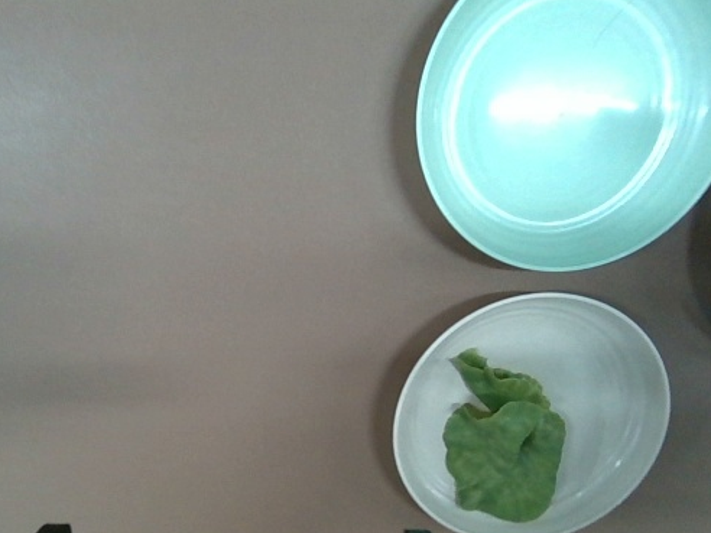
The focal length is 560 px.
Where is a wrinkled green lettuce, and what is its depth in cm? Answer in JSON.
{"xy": [505, 447], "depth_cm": 39.9}
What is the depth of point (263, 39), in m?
0.35
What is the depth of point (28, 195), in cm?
38.3
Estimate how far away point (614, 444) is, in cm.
42.5
